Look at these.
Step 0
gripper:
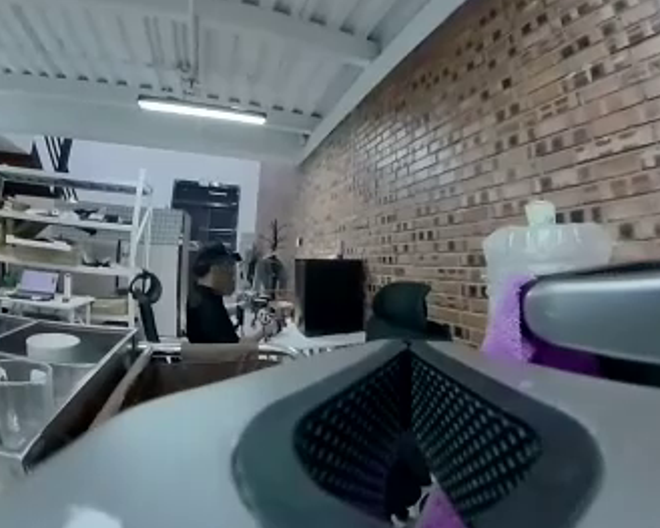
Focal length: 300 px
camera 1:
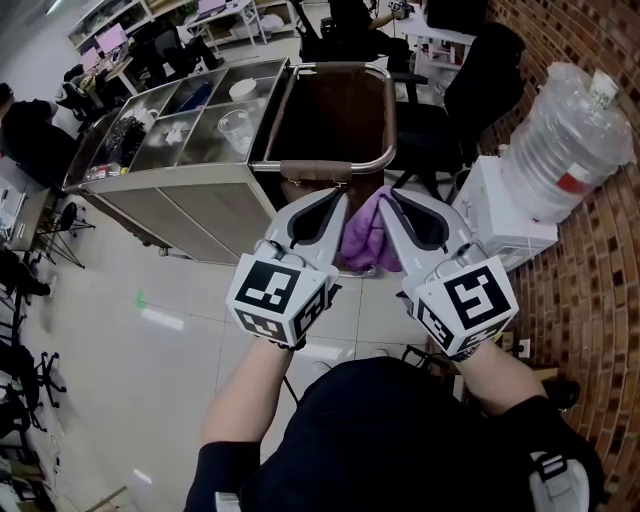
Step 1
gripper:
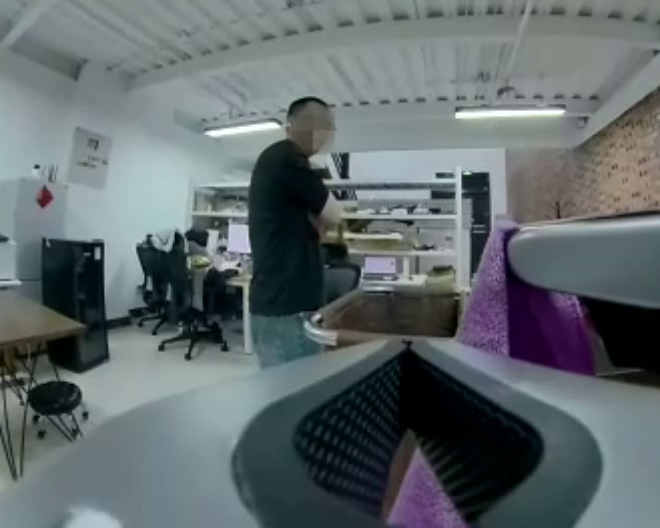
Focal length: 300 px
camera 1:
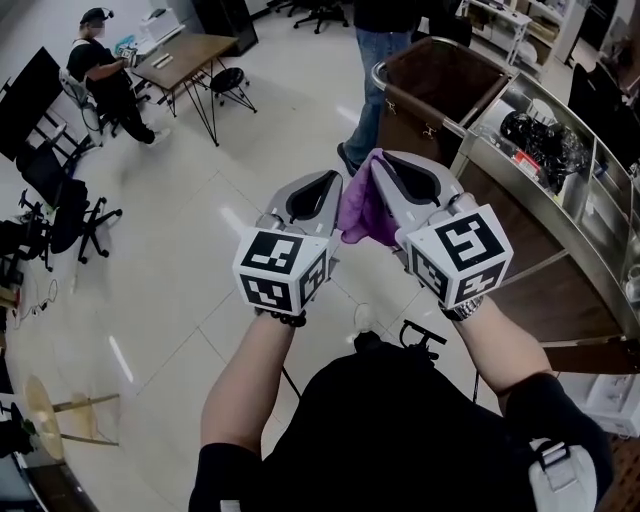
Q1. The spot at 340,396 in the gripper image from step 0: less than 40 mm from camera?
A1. No

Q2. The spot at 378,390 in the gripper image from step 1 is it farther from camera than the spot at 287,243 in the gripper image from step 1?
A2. No

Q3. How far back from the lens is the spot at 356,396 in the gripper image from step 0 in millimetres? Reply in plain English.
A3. 90 mm.

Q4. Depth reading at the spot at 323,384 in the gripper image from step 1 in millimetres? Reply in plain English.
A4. 89 mm, roughly.

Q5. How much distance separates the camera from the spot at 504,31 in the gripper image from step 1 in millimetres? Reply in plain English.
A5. I'd say 1707 mm.

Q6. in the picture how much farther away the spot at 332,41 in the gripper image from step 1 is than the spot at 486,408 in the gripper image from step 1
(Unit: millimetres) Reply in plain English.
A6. Close to 2128 mm.

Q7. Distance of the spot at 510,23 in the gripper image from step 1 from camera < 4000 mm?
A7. Yes

